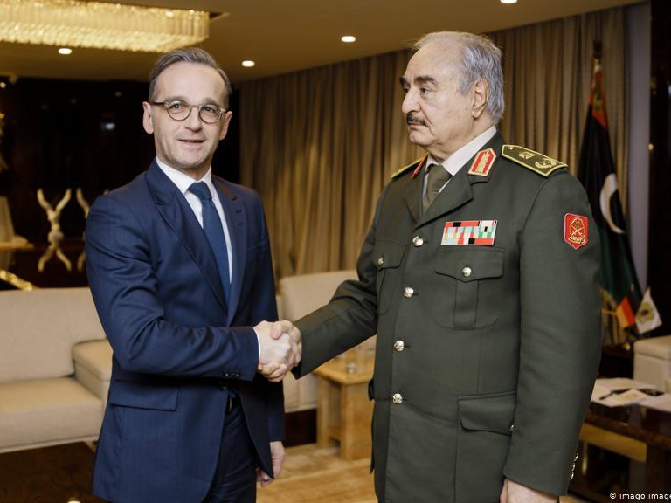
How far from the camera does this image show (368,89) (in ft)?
26.4

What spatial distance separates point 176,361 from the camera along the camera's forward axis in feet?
5.43

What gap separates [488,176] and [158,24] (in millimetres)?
4773

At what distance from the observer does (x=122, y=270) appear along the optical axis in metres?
1.67

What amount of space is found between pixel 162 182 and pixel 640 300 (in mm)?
4334

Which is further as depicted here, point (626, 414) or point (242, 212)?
point (626, 414)

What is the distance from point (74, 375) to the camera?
4383mm

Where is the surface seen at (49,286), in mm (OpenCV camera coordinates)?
(-2099, 260, 6043)

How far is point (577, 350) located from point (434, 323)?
29cm

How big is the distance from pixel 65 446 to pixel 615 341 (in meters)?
3.80

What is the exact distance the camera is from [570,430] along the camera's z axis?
64.2 inches

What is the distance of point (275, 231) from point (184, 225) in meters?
8.10

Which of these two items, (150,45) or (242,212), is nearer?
(242,212)

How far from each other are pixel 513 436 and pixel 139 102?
9.65 m

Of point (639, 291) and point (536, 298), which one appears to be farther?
point (639, 291)

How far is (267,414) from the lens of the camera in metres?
1.97

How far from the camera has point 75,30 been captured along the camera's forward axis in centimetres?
591

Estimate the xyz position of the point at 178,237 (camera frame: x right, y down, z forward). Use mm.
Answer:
(-326, -28, 1717)

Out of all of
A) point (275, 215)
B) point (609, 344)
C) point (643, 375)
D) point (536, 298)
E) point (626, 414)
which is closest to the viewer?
point (536, 298)

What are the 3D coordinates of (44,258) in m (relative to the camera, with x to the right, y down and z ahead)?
(-2.55, 0.06, 7.22)

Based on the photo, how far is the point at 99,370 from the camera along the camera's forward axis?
12.9 feet

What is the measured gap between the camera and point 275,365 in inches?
71.9

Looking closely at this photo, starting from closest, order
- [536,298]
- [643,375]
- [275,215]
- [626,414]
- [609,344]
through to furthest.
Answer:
[536,298]
[626,414]
[643,375]
[609,344]
[275,215]
